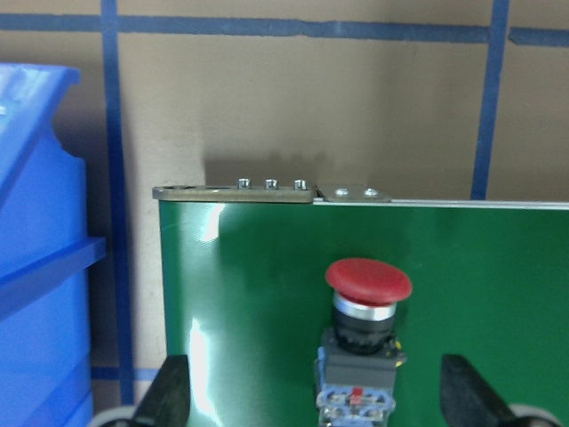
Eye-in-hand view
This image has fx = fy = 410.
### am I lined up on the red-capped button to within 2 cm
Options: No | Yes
No

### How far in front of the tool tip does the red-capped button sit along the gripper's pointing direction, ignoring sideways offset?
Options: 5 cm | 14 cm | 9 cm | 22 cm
5 cm

